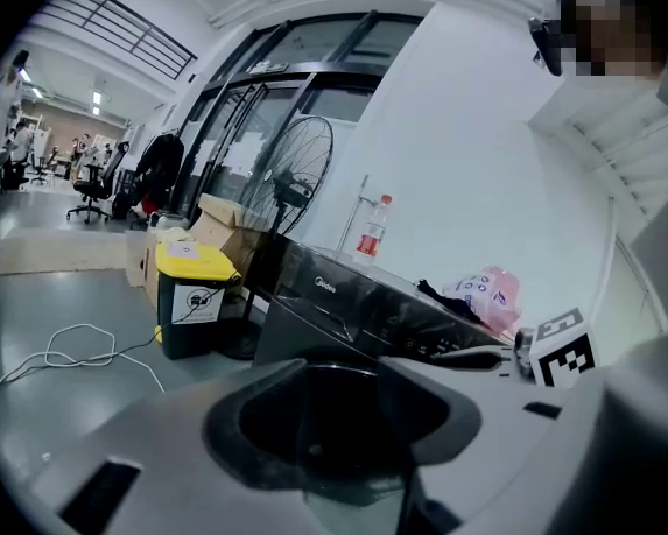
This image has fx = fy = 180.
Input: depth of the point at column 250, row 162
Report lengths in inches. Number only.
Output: 65.6
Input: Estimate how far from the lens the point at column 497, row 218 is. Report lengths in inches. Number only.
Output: 30.7
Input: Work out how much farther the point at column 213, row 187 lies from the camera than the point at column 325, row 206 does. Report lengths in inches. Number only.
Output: 29.2
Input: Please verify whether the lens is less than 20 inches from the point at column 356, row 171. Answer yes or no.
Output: No
